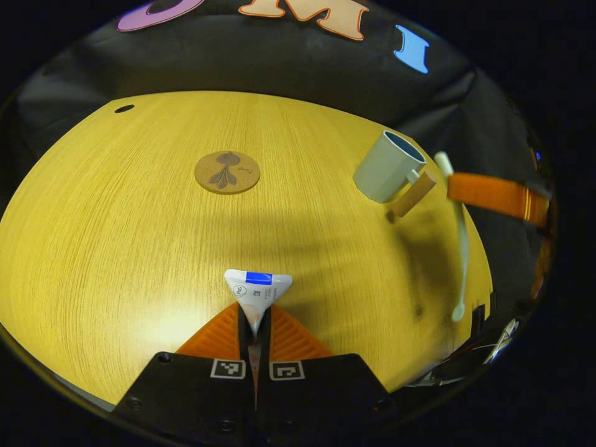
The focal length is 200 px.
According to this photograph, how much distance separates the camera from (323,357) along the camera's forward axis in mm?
78

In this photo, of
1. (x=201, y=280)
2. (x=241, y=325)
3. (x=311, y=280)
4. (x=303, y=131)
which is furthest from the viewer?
(x=303, y=131)

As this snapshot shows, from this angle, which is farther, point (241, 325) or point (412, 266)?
point (412, 266)

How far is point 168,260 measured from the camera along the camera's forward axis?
135mm

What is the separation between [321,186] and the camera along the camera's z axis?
0.24 metres

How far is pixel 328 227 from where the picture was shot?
20.7 centimetres

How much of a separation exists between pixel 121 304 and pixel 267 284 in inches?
4.83

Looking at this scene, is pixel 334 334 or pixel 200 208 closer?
pixel 334 334

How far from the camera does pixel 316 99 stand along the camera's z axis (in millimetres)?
486

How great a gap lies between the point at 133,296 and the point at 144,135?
0.28 meters

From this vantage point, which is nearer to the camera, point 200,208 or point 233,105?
point 200,208

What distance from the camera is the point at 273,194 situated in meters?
0.21

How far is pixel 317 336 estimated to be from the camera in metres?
0.14

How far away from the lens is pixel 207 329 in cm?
9.0

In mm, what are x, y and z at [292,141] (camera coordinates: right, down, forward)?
(-4, -145, 288)

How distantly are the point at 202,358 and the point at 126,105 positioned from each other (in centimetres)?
59.9

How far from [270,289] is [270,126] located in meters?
0.30

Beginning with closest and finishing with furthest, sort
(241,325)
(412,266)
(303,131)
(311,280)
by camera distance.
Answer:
1. (241,325)
2. (311,280)
3. (412,266)
4. (303,131)

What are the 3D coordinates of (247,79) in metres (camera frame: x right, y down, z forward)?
(-0.110, -0.451, 0.394)

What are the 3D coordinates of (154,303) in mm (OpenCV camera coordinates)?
(-106, 71, 110)

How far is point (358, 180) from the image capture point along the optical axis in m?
0.26

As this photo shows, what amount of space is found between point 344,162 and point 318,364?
297mm

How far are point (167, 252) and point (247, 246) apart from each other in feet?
0.23
